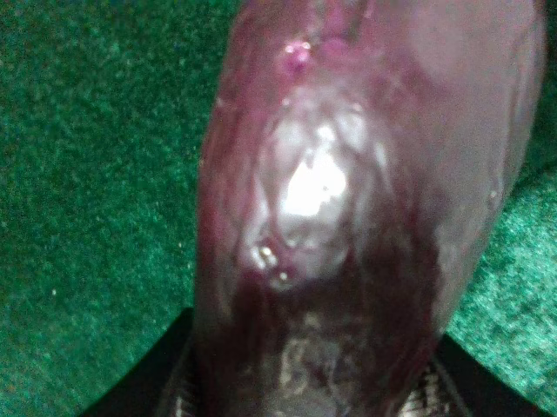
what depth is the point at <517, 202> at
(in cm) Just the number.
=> 17.3
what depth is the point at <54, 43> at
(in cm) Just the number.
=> 15.3
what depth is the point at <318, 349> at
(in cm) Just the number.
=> 7.6
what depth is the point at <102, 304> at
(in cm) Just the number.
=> 19.4
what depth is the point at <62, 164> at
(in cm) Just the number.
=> 16.9
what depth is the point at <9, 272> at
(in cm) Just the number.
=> 18.8
